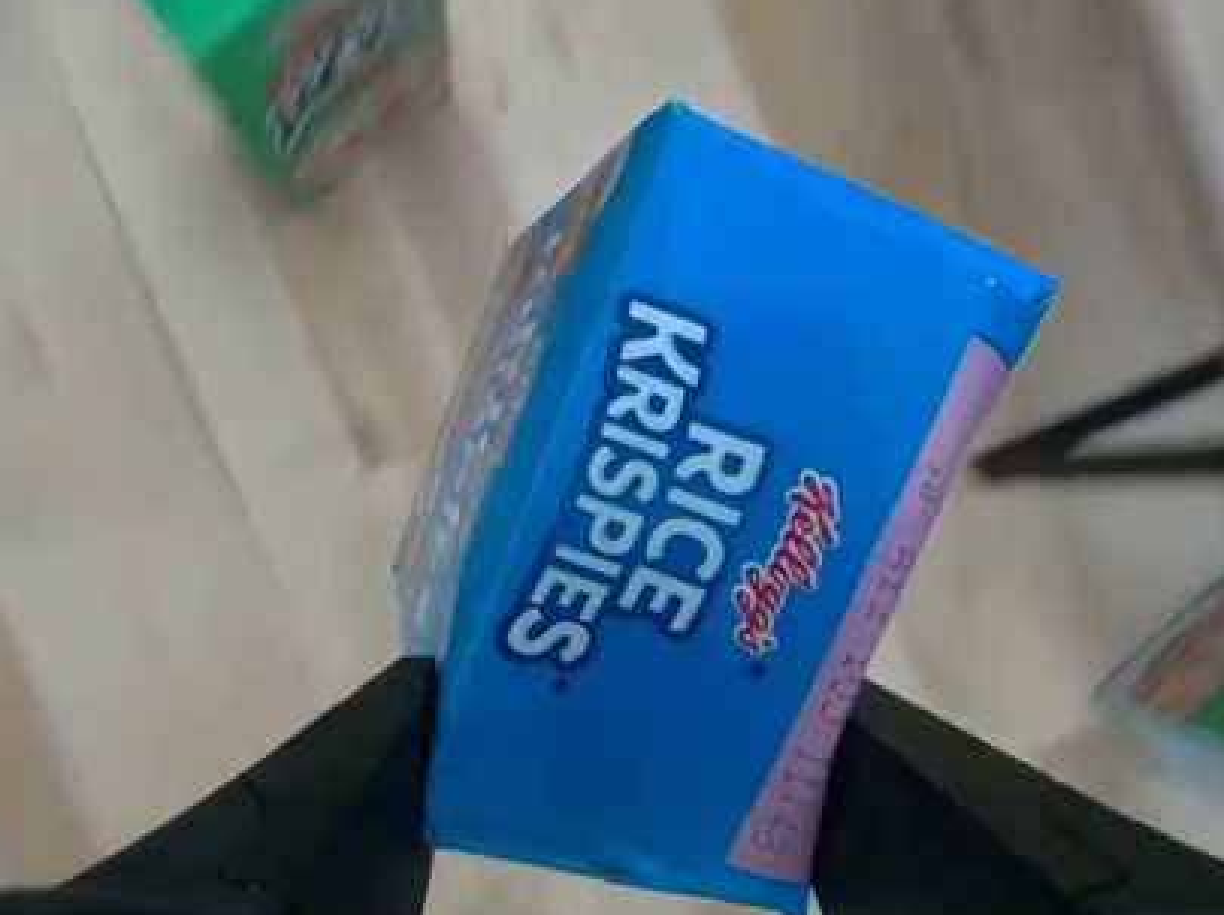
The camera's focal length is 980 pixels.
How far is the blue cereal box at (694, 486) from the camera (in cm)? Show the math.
Real size ~ 7.1 cm
Edges: (544, 864), (822, 169)
Size in pixels = sqrt((822 - 544)**2 + (864 - 169)**2) = 749 px
Distance = focal length * real size / size in pixels = 980 * 7.1 / 749 = 9.3 cm
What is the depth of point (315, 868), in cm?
6.3
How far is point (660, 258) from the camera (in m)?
0.09
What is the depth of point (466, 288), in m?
0.34
